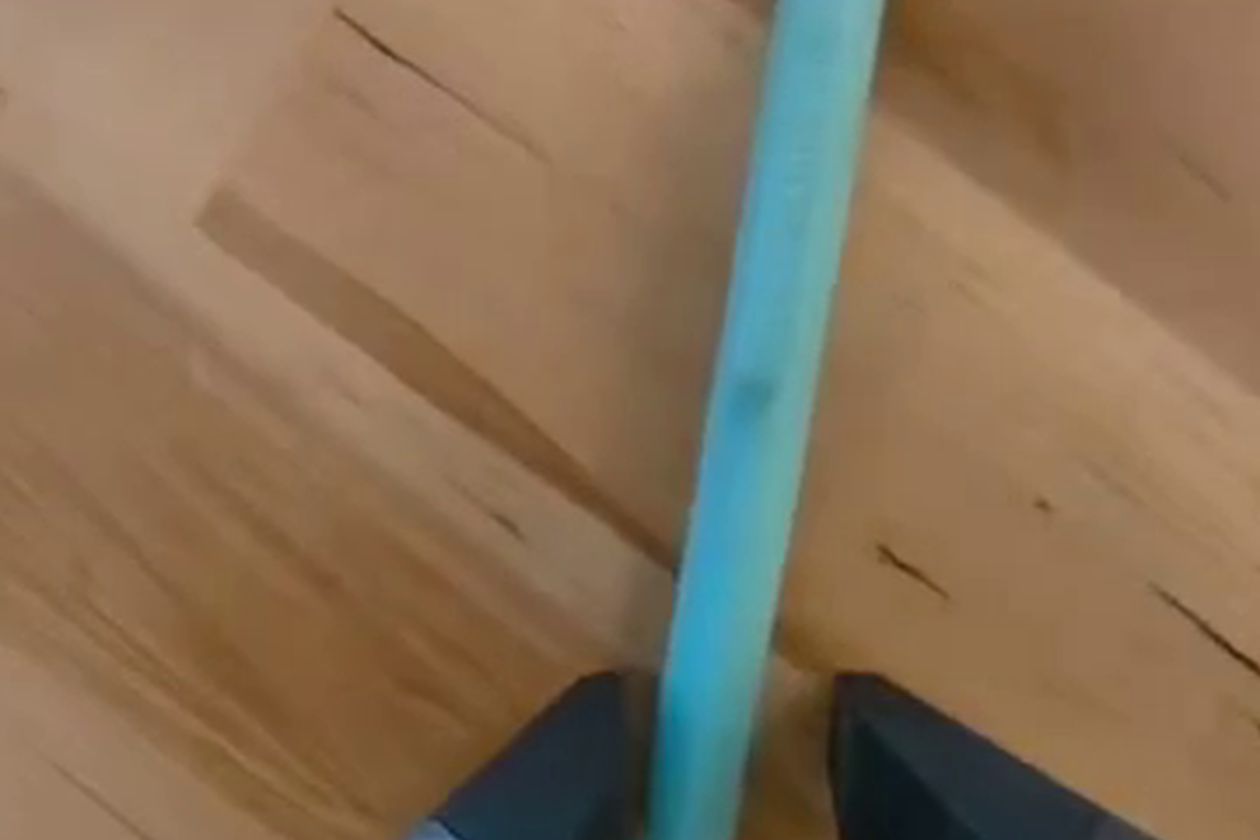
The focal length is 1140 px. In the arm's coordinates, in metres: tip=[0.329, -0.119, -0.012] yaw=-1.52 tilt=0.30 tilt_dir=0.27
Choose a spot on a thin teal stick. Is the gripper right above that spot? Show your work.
Thin teal stick: at (747, 418)
Spot straight below the gripper: (747, 713)
Error right in the picture ≈ -0.001 m
Error up in the picture ≈ 0.028 m
Picture right, in the arm's axes = (cos(yaw), sin(yaw)) = (cos(-1.52), sin(-1.52)) = (0.051, -0.999)
Picture up, in the arm's axes = (-sin(yaw), cos(yaw)) = (0.999, 0.051)
Move = error right * picture right + error up * picture up = -0.001 * (0.051, -0.999) + 0.028 * (0.999, 0.051) = (0.028, 0.002) m
Goal = tip + move = (0.329, -0.119) + (0.028, 0.002) = (0.357, -0.117) m
Length of the move = sqrt(0.028^2 + 0.002^2) = 0.028 m
Lined up (within 0.02 m)? 0.028 >= 0.02, so no
